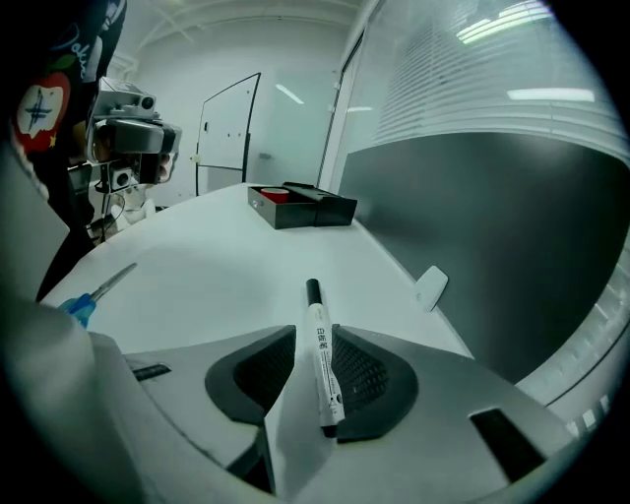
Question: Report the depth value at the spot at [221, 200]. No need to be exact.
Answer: 45 cm

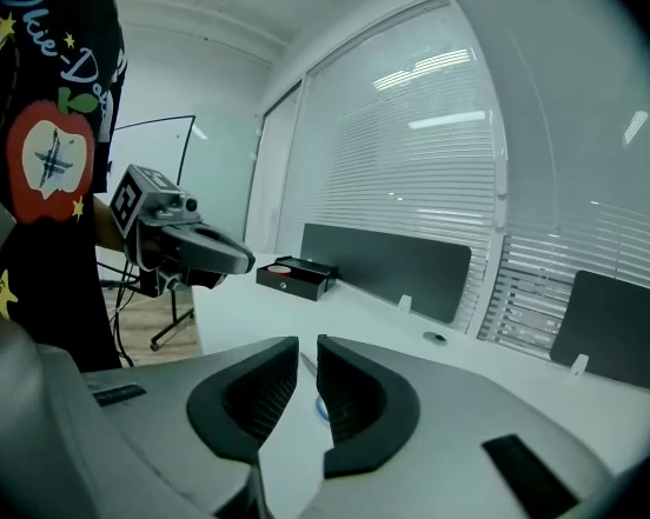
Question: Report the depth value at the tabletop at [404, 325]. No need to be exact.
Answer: 49 cm

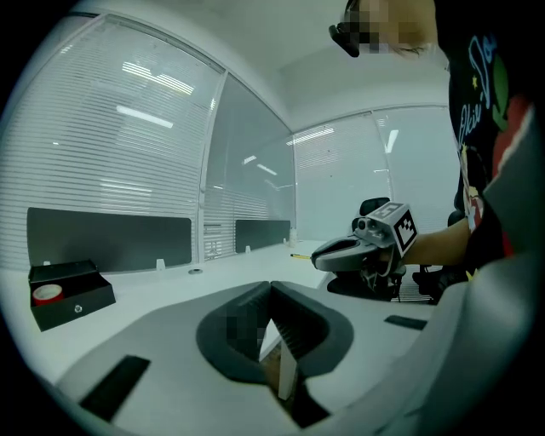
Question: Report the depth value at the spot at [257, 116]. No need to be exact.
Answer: 113 cm

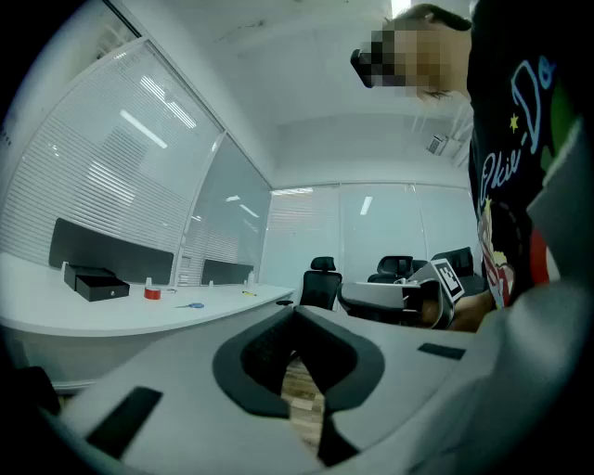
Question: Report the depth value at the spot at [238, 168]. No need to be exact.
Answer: 156 cm

